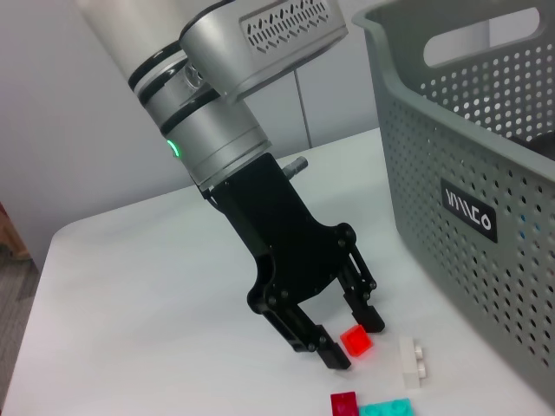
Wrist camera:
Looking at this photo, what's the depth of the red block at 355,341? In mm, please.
368 mm
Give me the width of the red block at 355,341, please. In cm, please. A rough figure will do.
2 cm
